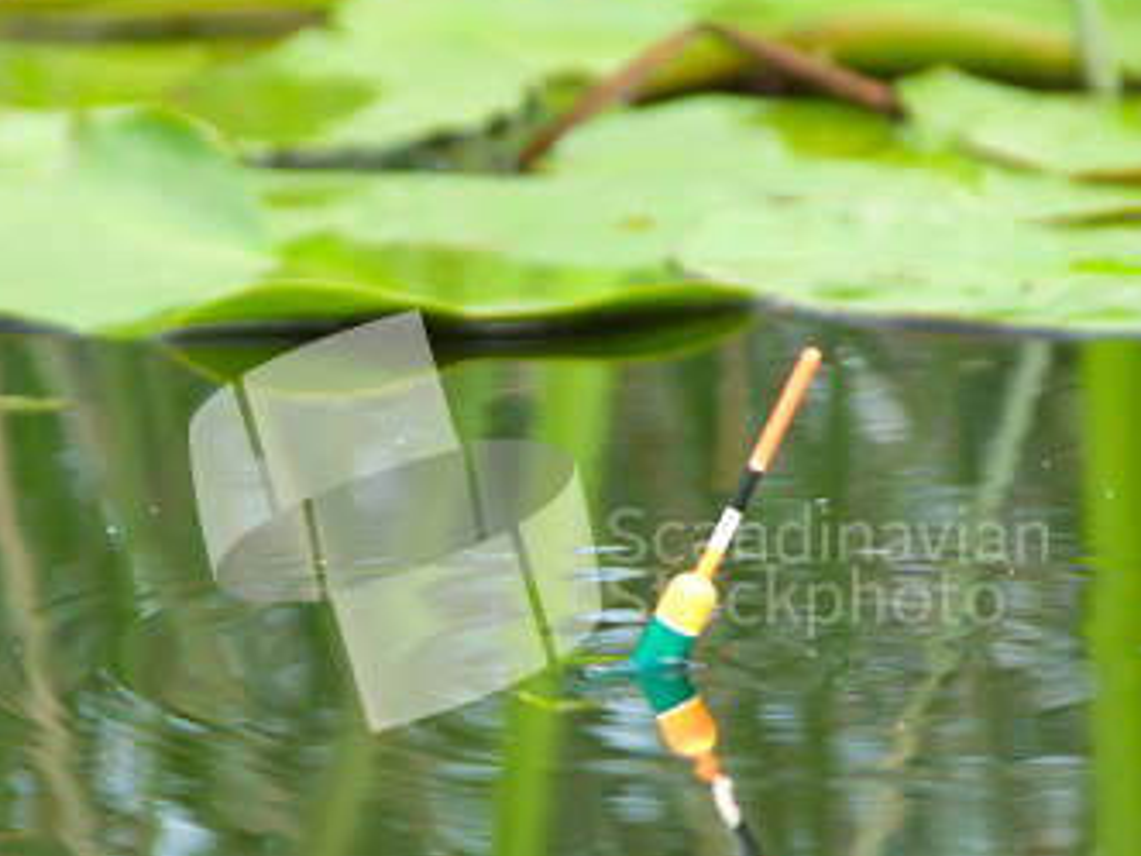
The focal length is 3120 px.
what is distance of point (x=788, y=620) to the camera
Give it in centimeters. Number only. 68.4
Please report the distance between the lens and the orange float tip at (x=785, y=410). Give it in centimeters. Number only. 67.0
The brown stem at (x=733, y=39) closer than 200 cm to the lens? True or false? true
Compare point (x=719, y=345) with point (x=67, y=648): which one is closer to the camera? point (x=67, y=648)
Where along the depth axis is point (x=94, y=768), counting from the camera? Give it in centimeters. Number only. 60.2
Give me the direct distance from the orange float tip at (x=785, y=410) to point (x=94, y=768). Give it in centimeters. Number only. 16.9
